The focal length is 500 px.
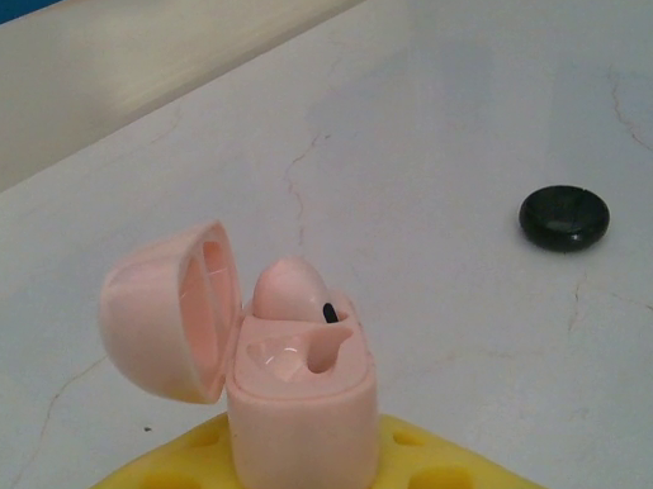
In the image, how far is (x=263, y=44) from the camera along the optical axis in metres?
0.67

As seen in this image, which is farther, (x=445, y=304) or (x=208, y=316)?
(x=445, y=304)

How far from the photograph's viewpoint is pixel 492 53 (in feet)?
1.71

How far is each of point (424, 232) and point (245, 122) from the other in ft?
0.82

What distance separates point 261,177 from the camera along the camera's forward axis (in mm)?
420

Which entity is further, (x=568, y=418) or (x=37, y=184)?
(x=37, y=184)

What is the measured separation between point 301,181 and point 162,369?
0.35 metres

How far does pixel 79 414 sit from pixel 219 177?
22.7 cm

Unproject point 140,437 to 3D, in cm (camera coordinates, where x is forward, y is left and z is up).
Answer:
(25.3, 9.8, -10.2)

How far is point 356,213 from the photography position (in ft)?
1.19

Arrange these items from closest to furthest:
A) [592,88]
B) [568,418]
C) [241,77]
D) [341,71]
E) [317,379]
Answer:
[317,379] → [568,418] → [592,88] → [341,71] → [241,77]

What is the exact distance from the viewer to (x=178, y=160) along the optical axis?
0.47 m

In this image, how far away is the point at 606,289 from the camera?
0.28 meters

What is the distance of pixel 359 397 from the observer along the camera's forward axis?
0.06 m

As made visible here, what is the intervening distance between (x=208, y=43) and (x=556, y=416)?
1.837ft

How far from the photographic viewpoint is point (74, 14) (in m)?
0.50

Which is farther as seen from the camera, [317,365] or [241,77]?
[241,77]

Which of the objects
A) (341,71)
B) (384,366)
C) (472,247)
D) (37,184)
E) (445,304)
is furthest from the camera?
(341,71)

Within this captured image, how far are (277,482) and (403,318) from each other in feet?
0.75

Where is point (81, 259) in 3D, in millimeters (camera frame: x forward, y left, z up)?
(378, 190, -11)

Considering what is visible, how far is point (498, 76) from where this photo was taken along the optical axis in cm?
48.2

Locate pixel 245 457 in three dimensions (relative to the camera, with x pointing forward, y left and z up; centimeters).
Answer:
(6.3, 1.1, -2.8)

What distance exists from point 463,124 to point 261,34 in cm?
35.1
